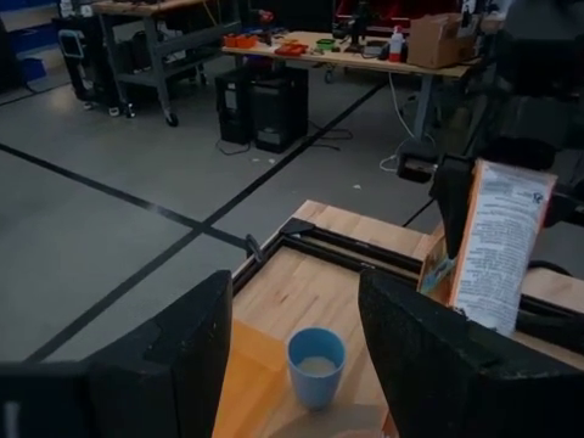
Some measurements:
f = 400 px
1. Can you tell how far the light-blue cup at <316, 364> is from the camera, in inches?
22.3 in
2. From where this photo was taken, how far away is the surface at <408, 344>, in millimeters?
80 mm
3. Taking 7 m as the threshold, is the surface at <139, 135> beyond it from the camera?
no
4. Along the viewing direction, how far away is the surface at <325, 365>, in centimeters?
56.3 cm
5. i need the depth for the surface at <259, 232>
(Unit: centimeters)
229.7 cm
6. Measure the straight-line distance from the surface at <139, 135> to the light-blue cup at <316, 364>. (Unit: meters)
3.346 m
